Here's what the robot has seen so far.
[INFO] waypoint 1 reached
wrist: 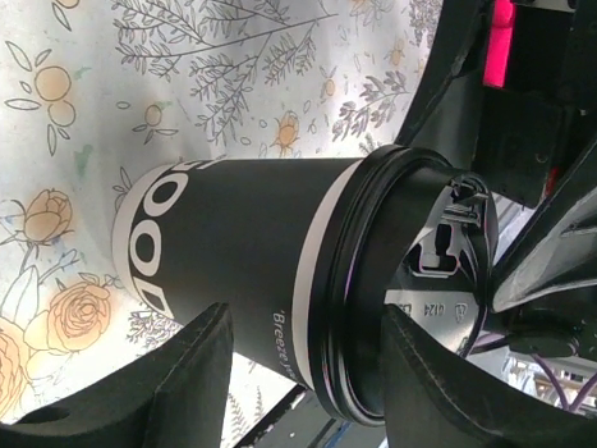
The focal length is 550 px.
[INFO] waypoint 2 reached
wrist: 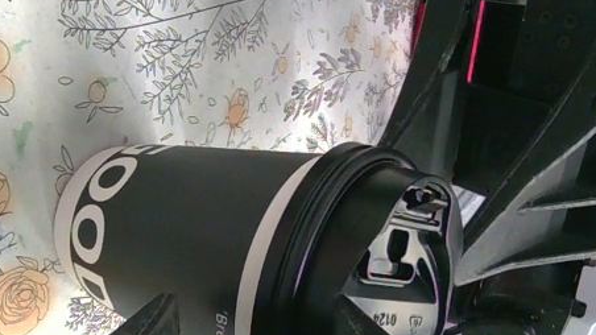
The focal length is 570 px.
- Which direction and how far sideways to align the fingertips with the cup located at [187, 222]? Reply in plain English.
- Laterally, the cup located at [187, 222] lies away from the gripper tips by 1.9 centimetres to the left.
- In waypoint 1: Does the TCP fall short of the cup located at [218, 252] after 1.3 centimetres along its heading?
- yes
